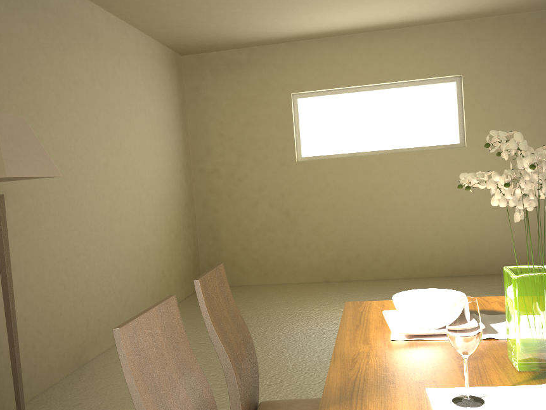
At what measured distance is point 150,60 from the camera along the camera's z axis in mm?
6168

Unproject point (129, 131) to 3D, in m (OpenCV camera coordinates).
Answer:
(-1.40, -0.72, 5.51)

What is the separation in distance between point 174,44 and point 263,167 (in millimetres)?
1812

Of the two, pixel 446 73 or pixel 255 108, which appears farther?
pixel 255 108

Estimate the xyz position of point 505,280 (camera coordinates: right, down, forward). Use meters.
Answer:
(0.61, 0.20, 1.47)

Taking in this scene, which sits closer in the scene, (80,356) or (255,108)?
(80,356)

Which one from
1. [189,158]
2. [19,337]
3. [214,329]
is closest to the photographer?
[214,329]

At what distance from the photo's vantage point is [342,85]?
686 cm

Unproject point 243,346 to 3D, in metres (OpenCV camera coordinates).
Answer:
(-0.11, 0.51, 2.03)

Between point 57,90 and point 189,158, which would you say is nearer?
point 57,90

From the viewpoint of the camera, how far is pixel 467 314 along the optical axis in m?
1.20

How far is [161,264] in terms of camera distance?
238 inches

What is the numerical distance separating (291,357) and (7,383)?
1.91 metres

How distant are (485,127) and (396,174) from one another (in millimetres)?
1143

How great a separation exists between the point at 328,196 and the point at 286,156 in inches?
28.4

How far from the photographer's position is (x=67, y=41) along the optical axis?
4.49 metres

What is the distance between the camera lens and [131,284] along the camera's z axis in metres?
5.29

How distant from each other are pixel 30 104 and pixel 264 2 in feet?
8.00

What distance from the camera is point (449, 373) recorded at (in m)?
1.43

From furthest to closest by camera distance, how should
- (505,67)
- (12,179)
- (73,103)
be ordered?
1. (505,67)
2. (73,103)
3. (12,179)

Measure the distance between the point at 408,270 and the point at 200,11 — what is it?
381 centimetres

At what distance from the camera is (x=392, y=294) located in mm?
6023

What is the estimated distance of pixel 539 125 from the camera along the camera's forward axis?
6480mm
